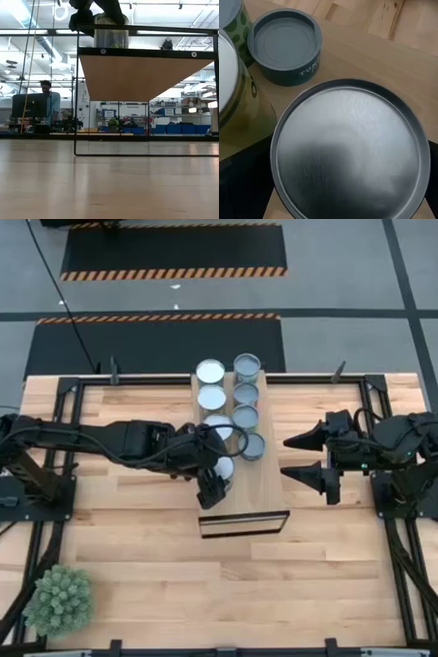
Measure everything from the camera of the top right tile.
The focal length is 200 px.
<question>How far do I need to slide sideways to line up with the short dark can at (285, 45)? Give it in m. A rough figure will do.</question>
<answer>0.05 m left.</answer>
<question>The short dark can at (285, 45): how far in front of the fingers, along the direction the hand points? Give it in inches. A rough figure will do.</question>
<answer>Approx. 4 in.</answer>
